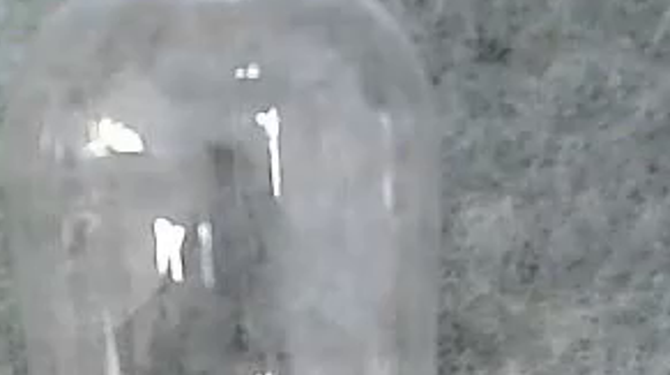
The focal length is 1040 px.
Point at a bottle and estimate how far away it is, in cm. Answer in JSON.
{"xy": [226, 208], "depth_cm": 11.4}
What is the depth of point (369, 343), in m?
0.123
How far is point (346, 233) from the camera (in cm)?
11.7
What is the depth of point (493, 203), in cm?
12.7
